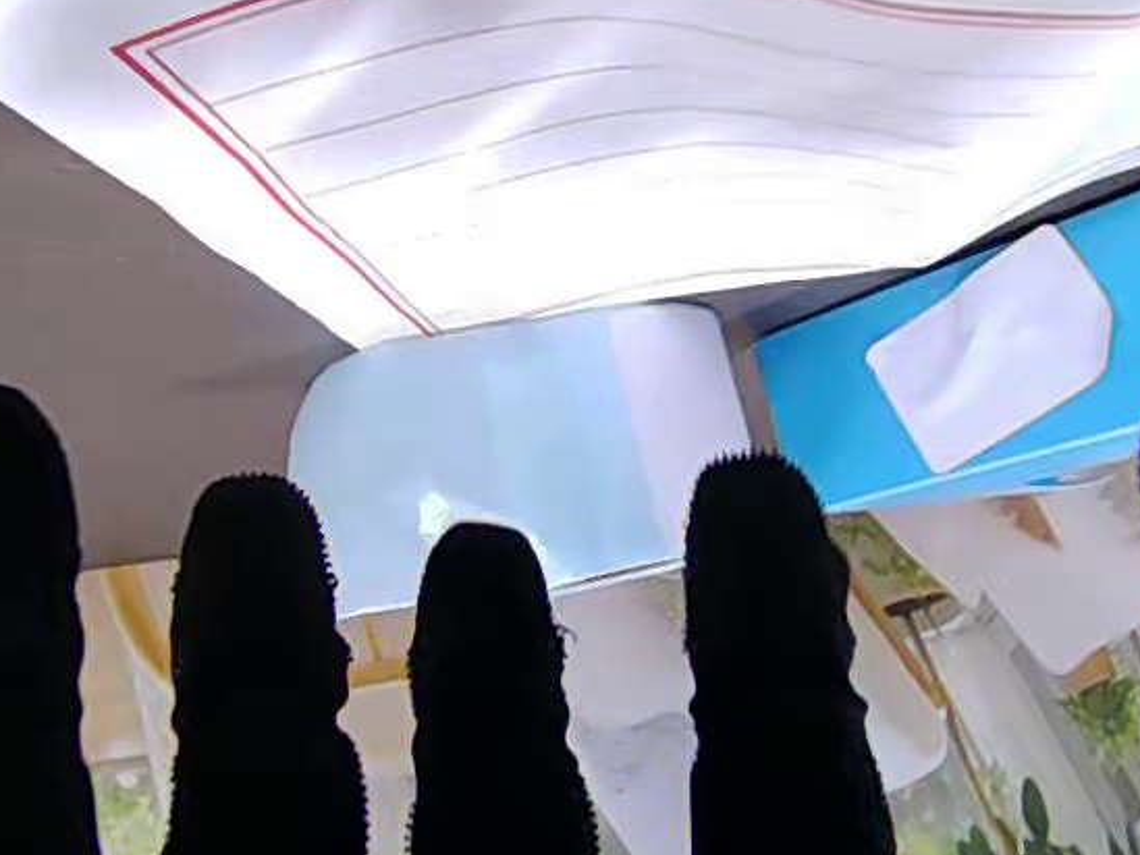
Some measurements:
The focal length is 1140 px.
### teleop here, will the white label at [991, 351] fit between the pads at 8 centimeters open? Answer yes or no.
Yes.

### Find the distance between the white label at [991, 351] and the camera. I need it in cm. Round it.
30 centimeters.

